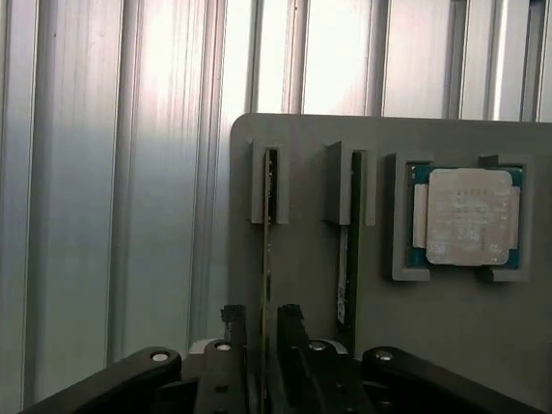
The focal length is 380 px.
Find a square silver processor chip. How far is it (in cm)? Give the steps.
Location: (469, 217)
Endpoints: (469, 169), (469, 265)
Size in pixels = 265 - 169 = 96 px
Physical size ~ 4.3 cm
Distance from the camera = focal length * physical size / size in pixels = 380 * 4.3 / 96 = 17.0 cm
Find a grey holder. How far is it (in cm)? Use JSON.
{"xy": [345, 186], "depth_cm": 15.7}
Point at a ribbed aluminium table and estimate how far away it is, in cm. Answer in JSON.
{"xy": [78, 157], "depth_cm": 18.2}
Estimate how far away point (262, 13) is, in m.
0.18
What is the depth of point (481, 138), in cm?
18.1
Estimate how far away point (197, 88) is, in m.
0.18
